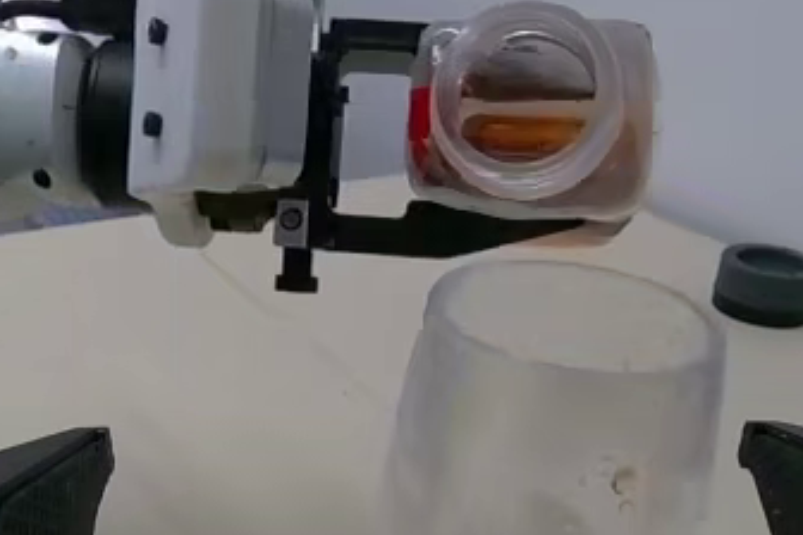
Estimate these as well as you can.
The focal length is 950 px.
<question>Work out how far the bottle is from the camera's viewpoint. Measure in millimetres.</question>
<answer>202</answer>
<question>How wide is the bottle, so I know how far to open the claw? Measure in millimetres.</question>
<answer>52</answer>
